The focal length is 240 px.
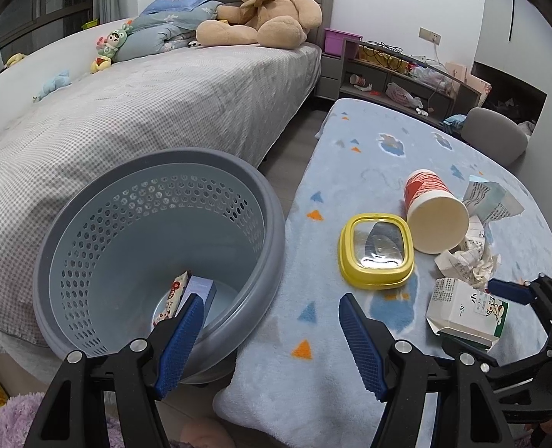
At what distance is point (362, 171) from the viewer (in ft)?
0.995

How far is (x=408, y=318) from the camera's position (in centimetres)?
16.7

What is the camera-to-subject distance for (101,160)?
25.7 centimetres

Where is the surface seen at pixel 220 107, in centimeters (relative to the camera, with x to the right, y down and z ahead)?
(-12.4, -26.9, 48.4)

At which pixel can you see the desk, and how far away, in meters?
(347,196), 0.264 meters

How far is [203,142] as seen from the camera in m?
0.465

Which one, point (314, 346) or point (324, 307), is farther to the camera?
point (324, 307)

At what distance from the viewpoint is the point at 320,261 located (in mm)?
202

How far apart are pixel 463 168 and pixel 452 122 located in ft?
2.260

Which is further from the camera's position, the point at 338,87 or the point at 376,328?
the point at 338,87

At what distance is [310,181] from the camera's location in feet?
0.905

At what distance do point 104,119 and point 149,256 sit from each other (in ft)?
0.779

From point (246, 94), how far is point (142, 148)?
1.230 feet

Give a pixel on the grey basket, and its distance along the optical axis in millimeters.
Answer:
(162, 250), 354 millimeters

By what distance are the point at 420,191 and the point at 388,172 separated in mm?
116

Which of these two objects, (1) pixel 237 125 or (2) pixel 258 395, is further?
(1) pixel 237 125

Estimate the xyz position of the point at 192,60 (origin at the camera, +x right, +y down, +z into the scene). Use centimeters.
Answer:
(-25.2, -51.4, 57.1)

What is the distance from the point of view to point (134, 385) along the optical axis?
0.157 ft

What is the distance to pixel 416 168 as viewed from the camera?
0.334 meters
